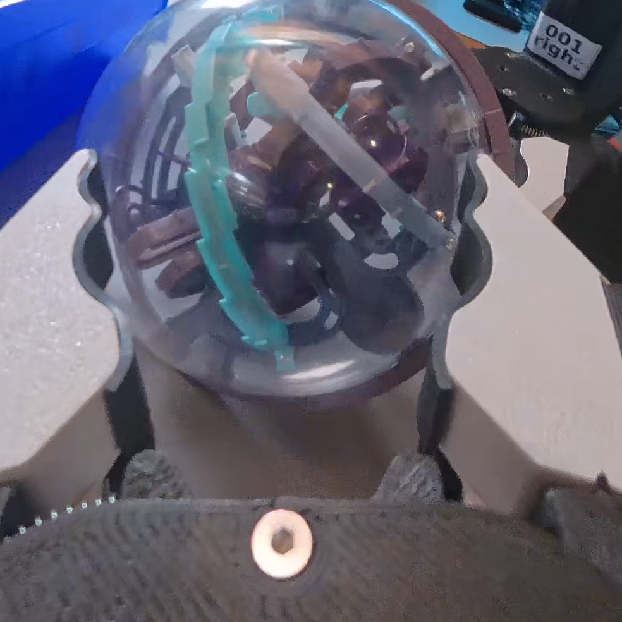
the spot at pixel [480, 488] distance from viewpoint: 7.8 centimeters
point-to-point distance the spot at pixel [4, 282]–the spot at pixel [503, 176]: 10.4 centimeters
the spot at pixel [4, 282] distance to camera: 8.4 centimeters
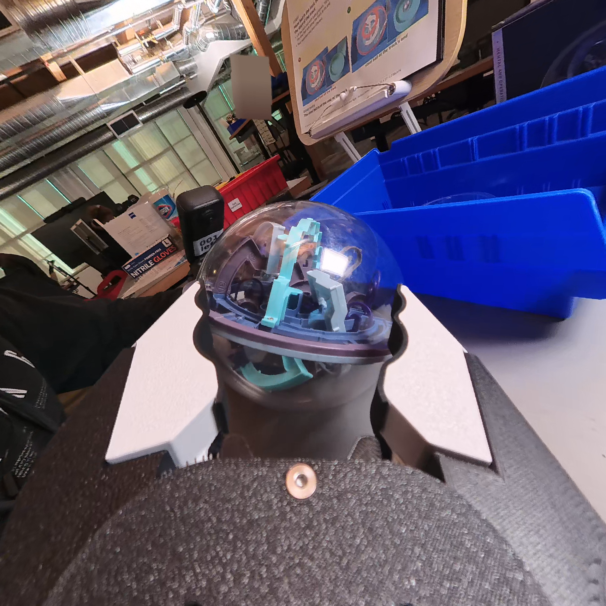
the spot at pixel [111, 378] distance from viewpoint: 7.5 centimeters
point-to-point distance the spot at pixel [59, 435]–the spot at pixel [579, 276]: 24.2 centimeters
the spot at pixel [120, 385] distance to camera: 7.3 centimeters
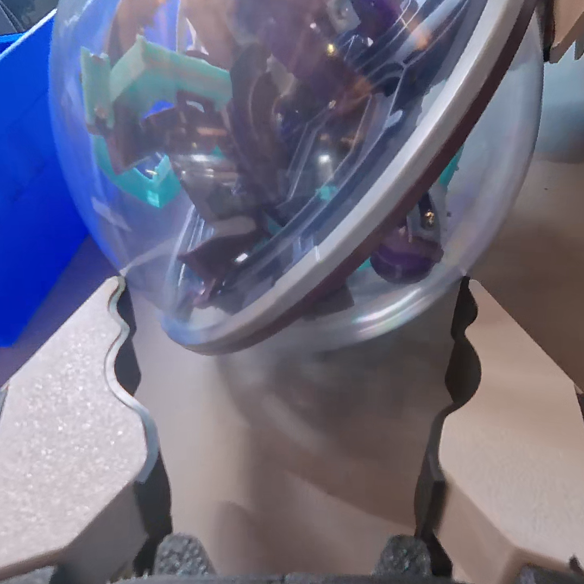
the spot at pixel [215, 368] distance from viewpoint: 20.1 centimeters
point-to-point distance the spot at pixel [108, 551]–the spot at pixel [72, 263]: 23.9 centimeters
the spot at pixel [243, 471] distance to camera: 16.9 centimeters
